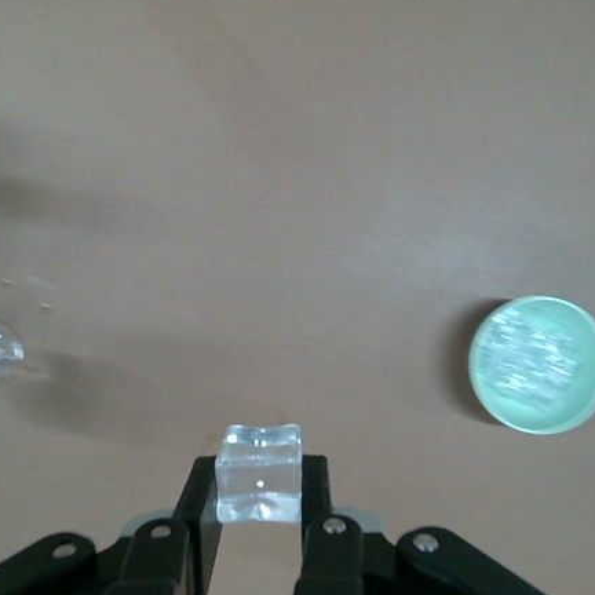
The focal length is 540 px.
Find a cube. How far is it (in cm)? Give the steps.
Pixel: (261, 471)
Opposite edges: (215, 473), (300, 473)
Size in pixels = 300 − 215 = 85 px
Actual size ≈ 2.4 cm
Distance from the camera = focal length × actual size ÷ size in pixels = 540 × 2.4 ÷ 85 = 15.2 cm
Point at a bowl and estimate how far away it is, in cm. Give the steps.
Pixel: (540, 367)
Opposite edges: (540, 296), (540, 434)
Size in pixels = 434 − 296 = 138 px
Actual size ≈ 13.9 cm
Distance from the camera = focal length × actual size ÷ size in pixels = 540 × 13.9 ÷ 138 = 54.4 cm
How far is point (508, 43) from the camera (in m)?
0.568
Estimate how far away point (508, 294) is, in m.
0.571
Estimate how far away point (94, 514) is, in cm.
57.8
